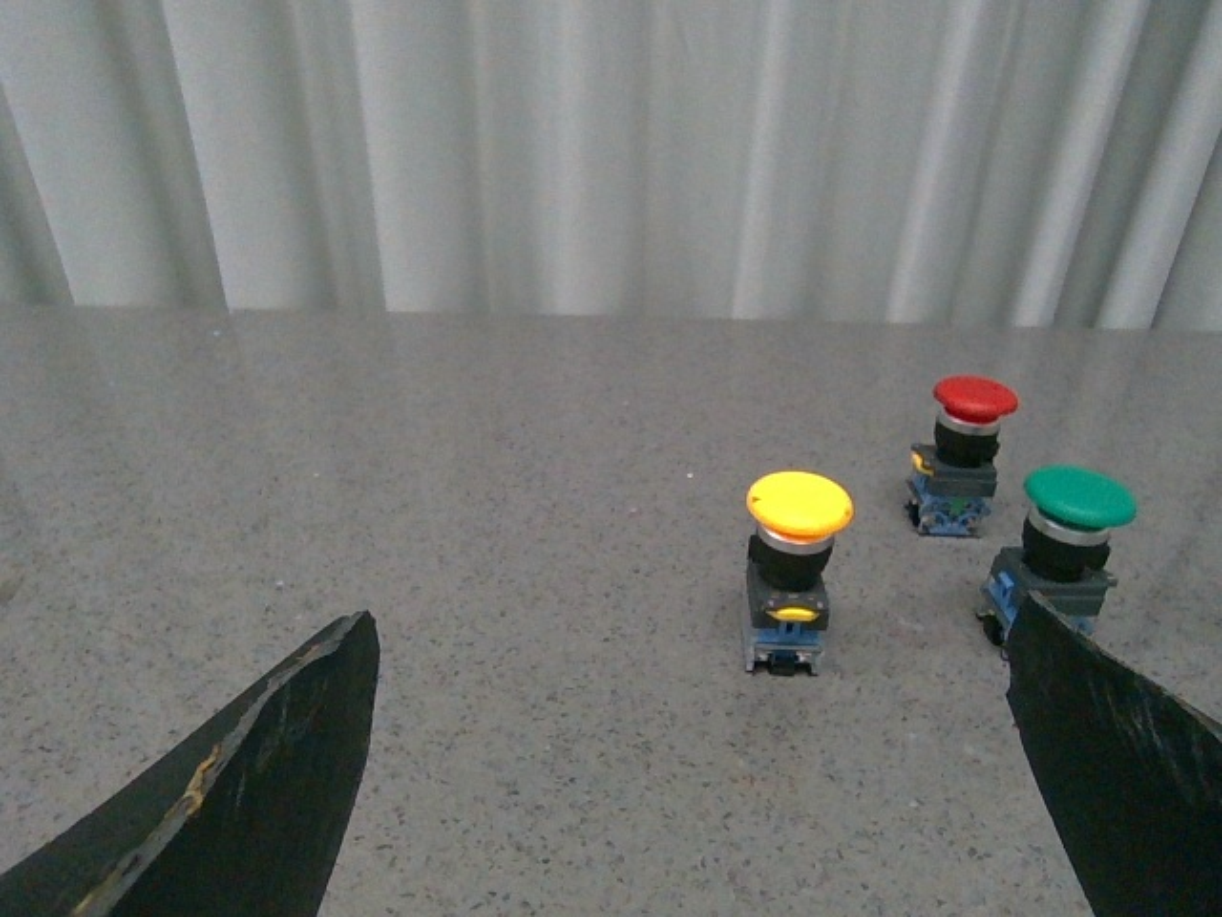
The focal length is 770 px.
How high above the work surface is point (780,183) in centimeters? about 11.6cm
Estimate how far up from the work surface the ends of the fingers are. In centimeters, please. about 15.0cm
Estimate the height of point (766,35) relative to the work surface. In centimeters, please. about 22.4cm
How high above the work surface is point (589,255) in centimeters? about 5.4cm
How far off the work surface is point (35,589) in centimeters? about 0.0cm
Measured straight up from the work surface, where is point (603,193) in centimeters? about 10.5cm
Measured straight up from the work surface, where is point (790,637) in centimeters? about 2.2cm
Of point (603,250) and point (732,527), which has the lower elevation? point (732,527)
